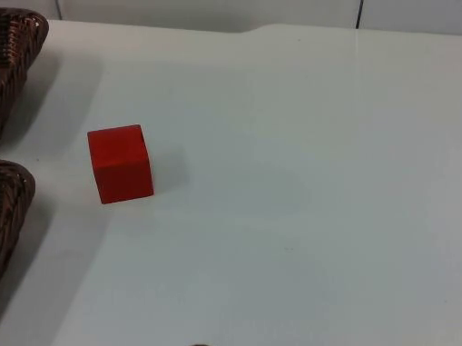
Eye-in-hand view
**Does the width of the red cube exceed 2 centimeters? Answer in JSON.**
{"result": true}

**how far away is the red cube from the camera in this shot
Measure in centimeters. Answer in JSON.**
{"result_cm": 48.7}

